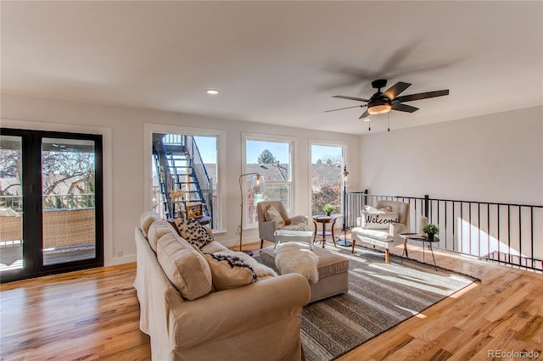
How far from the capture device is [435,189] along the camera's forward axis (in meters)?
5.48

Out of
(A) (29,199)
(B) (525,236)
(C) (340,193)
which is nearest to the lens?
(A) (29,199)

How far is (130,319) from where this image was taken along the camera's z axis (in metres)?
2.46

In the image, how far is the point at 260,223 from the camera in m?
4.74

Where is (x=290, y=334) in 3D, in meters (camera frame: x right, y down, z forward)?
(0.13, 1.03, 1.75)

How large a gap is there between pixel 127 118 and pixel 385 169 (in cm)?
563

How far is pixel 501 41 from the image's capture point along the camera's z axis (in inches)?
84.4

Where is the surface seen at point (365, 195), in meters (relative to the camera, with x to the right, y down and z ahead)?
(2.26, 0.36, 6.28)

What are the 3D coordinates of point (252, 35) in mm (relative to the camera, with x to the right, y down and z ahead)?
(-148, -1128, 2020)

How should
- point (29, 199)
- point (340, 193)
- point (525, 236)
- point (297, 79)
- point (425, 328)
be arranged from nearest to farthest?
1. point (425, 328)
2. point (297, 79)
3. point (29, 199)
4. point (525, 236)
5. point (340, 193)

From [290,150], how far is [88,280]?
4.24 metres

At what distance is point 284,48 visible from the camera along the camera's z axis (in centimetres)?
224

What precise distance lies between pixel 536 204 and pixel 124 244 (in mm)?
6580

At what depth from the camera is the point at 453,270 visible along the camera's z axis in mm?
3672

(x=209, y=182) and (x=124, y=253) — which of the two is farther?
(x=209, y=182)

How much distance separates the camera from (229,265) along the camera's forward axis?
5.58ft

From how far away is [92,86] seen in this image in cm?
308

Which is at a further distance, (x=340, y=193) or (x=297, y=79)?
(x=340, y=193)

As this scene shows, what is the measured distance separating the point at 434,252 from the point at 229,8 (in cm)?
491

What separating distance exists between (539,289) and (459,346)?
6.30 ft

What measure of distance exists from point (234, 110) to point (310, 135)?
2358 millimetres

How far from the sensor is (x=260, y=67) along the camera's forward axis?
2.61 metres

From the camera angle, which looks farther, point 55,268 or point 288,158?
point 288,158
